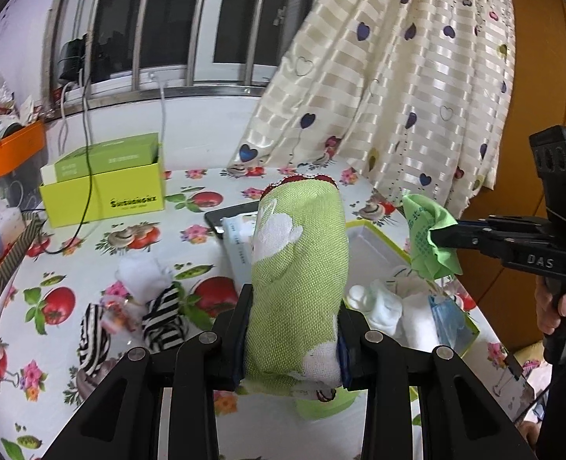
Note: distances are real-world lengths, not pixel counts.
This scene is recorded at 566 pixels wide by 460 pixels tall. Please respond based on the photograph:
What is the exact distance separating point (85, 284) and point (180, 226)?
0.638ft

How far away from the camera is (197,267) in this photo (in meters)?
0.32

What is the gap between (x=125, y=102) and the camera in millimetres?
426

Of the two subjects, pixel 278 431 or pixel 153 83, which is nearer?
pixel 278 431

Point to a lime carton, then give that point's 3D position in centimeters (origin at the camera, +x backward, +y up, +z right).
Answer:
[104, 190], at (-34.7, 7.2, -32.5)

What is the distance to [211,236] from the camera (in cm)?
38.0

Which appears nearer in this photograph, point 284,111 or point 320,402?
point 320,402

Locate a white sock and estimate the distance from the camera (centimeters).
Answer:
[140,277], 23.4 centimeters

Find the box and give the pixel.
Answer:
(371, 229)

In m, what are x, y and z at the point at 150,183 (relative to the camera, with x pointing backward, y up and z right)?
(-0.385, 0.084, -0.240)

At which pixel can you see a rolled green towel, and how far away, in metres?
(299,277), 0.089 metres

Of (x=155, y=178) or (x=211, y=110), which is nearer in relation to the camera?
(x=155, y=178)

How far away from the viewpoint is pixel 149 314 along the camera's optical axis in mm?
205

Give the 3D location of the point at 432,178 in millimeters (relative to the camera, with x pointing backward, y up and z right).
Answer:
(-749, 191, 547)

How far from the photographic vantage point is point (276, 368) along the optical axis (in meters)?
0.07

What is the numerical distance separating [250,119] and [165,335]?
0.51 metres

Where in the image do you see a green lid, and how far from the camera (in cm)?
[324,406], 14.4 cm

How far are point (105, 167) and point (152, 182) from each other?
98 mm

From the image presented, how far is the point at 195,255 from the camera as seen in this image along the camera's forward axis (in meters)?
0.34

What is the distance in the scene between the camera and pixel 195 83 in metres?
0.51

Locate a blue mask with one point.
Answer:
(447,323)

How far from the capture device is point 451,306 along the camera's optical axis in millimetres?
228

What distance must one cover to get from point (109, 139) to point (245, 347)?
2.040 ft
